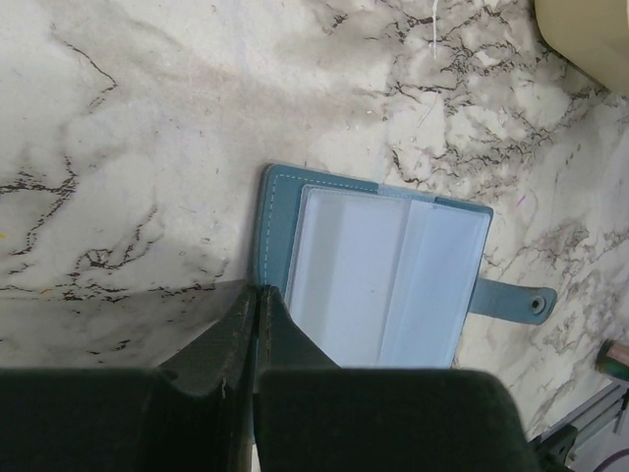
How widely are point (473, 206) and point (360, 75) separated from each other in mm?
106

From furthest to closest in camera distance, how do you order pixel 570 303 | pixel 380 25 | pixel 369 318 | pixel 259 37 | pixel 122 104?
1. pixel 570 303
2. pixel 369 318
3. pixel 380 25
4. pixel 259 37
5. pixel 122 104

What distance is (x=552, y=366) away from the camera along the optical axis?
415mm

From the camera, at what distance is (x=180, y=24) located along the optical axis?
4.54 inches

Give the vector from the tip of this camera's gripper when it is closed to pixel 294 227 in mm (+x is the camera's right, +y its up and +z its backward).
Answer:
(12, 24, -6)

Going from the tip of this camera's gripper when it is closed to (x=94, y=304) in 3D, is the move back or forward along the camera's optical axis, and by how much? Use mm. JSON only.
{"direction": "back", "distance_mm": 31}

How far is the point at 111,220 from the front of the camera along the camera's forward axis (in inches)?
4.52

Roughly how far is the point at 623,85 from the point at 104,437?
36.6 cm

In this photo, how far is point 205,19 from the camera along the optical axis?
0.393ft

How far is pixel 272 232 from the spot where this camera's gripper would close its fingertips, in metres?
0.022

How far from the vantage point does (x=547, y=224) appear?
1.053 feet

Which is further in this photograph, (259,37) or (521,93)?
(521,93)

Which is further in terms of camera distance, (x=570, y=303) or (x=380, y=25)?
(x=570, y=303)

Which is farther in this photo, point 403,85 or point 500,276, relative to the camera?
point 500,276

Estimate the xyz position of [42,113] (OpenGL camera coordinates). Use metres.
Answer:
(-0.066, 0.030, -0.098)

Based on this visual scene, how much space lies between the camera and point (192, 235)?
13.3 cm

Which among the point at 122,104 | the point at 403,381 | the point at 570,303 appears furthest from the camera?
the point at 570,303

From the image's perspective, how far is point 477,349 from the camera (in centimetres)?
29.4

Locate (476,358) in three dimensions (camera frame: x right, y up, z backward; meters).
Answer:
(0.110, -0.084, -0.297)

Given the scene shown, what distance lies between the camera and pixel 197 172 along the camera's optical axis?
0.423 ft

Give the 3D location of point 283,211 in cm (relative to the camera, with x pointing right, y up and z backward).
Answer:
(-1.1, 0.8, -14.9)

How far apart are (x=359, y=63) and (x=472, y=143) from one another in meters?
0.094

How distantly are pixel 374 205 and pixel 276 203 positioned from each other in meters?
0.052

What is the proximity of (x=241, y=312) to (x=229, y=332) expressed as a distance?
1.6 cm

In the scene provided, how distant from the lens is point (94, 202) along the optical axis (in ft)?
0.364

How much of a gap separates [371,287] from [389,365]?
5.0 centimetres

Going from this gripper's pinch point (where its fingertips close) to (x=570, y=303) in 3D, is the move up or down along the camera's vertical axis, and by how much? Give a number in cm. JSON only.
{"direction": "down", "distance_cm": 4.1}
